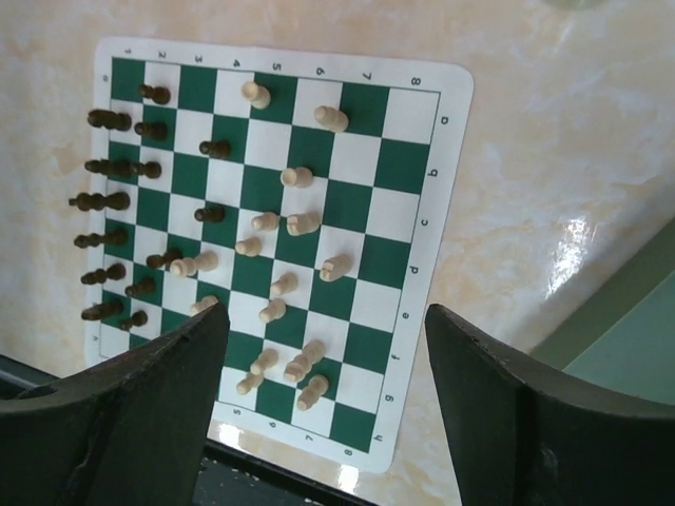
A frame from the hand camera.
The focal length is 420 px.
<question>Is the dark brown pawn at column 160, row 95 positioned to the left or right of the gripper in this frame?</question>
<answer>left</answer>
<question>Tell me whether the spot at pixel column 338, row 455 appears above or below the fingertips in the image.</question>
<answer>below</answer>
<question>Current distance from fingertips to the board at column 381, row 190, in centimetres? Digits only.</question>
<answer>18.4</answer>
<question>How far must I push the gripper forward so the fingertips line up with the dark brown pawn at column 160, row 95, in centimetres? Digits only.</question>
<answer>25.0</answer>
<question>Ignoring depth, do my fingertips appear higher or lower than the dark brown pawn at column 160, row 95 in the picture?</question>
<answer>lower</answer>
